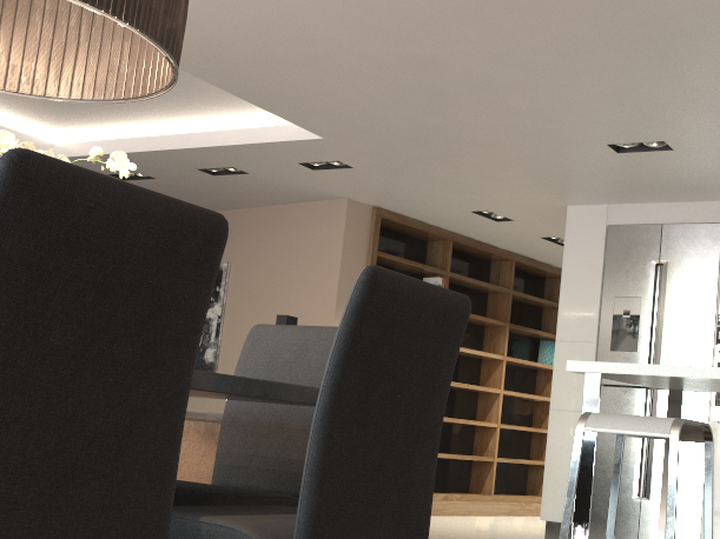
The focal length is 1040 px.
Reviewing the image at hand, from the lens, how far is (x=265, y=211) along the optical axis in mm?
9126

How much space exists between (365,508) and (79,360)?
698 mm

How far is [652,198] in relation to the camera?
7161mm

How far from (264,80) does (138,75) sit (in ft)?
11.1

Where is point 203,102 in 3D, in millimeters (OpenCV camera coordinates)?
(-989, -1074, 7049)

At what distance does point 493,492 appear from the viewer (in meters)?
9.51

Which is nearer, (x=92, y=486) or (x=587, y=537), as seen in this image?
(x=92, y=486)

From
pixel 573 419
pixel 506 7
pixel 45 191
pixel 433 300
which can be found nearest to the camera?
pixel 45 191

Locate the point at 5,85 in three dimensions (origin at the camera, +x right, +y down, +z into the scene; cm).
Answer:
(-84, -44, 271)

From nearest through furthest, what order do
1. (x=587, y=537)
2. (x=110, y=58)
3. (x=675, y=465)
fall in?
(x=110, y=58) → (x=675, y=465) → (x=587, y=537)

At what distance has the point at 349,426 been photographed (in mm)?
1864

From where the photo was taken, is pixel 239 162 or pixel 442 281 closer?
pixel 239 162

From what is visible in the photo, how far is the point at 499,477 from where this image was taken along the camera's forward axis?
10.0 meters

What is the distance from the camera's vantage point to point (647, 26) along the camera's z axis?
4364 millimetres

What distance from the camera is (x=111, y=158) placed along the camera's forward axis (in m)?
2.48

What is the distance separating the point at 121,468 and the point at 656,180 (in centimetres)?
577

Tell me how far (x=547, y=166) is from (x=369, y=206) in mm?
2167

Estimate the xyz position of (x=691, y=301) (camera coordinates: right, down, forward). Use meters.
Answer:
(2.29, 0.22, 6.97)

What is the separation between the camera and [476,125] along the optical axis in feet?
19.9

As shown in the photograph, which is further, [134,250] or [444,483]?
[444,483]

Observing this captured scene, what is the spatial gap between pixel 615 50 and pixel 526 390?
6131 mm

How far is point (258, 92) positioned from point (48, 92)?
3.38m

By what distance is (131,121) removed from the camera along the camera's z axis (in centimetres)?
774
